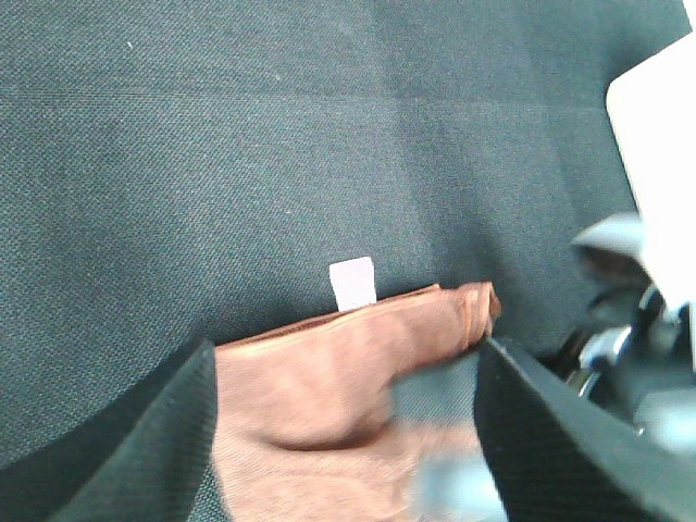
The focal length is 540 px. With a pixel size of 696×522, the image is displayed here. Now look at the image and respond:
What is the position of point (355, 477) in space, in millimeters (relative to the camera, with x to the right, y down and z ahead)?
(4, 119, 268)

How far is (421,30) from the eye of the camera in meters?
0.387

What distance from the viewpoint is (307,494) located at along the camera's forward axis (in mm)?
259

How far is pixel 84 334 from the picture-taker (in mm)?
235

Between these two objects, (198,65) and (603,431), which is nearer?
(603,431)

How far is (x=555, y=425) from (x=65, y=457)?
0.233ft

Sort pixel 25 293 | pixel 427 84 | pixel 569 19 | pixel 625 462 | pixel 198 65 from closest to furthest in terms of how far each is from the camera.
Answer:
pixel 625 462, pixel 25 293, pixel 198 65, pixel 427 84, pixel 569 19

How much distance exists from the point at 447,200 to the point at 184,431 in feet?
0.954

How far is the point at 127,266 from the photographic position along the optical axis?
251 mm

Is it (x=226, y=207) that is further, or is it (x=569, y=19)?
(x=569, y=19)

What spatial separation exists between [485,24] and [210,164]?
26.5 centimetres

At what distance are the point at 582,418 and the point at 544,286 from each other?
1.077ft

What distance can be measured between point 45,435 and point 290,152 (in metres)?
0.182

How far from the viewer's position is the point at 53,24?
25.8cm

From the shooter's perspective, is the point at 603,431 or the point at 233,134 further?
the point at 233,134

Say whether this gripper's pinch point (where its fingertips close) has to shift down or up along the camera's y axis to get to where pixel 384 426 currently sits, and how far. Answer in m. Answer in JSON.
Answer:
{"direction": "down", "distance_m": 0.068}

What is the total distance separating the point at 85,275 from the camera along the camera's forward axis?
0.241m

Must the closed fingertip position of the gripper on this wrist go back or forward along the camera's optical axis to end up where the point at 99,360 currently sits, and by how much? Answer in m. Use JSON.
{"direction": "forward", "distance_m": 0.115}

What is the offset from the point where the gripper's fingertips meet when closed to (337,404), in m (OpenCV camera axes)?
(-0.004, 0.053, 0.153)

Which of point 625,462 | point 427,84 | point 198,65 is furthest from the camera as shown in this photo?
point 427,84

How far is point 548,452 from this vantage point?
86 mm

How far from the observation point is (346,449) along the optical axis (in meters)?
0.268

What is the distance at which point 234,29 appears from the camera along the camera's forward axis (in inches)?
12.16

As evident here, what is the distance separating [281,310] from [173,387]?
7.53 inches

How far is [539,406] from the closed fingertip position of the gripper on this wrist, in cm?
4.5

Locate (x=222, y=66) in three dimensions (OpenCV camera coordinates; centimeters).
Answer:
(-6.9, -9.5, 30.0)

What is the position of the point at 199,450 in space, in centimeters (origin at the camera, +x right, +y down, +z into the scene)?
(-2.9, 4.2, 10.7)
